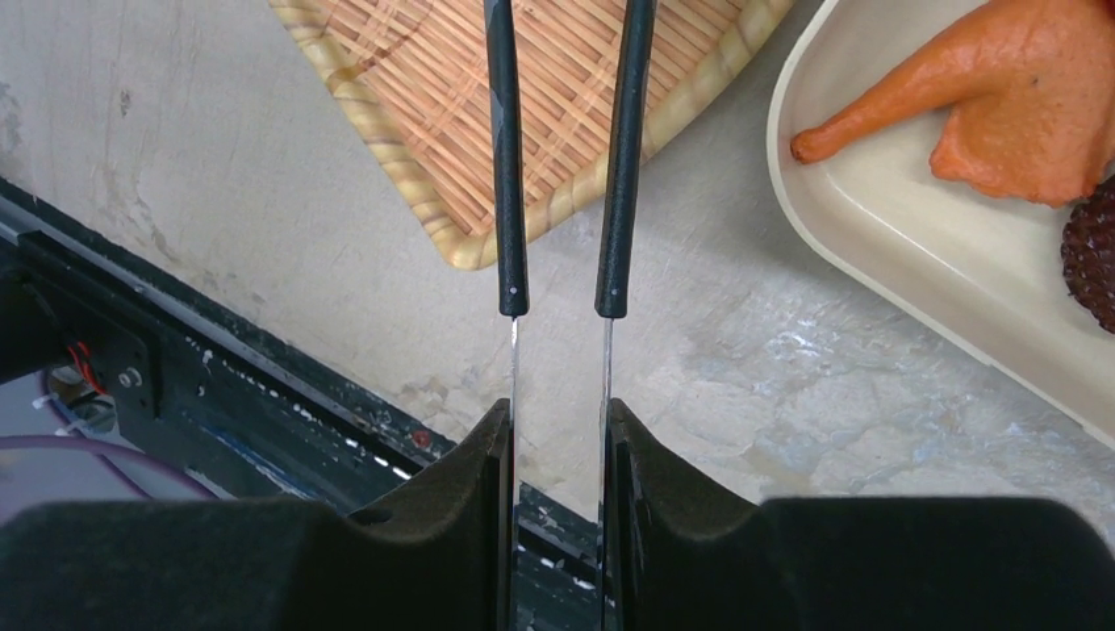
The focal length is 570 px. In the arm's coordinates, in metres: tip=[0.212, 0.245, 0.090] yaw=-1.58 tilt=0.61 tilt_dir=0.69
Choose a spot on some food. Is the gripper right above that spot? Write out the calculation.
Food: pixel (1015, 65)
Going straight down, the gripper lands at: (651, 323)
Offset right in the image ≈ 0.089 m
Offset up in the image ≈ 0.087 m
Image right, in the arm's axes = (cos(yaw), sin(yaw)) = (cos(-1.58), sin(-1.58)) = (-0.009, -1.000)
Image up, in the arm's axes = (-sin(yaw), cos(yaw)) = (1.000, -0.009)
Move = offset right * image right + offset up * image up = 0.089 * (-0.009, -1.000) + 0.087 * (1.000, -0.009) = (0.086, -0.090) m
Goal = tip + move = (0.212, 0.245) + (0.086, -0.090) = (0.298, 0.155) m
Distance to move = sqrt(0.086^2 + (-0.090)^2) = 0.124 m
Lined up (within 0.02 m)? 0.124 >= 0.02, so no
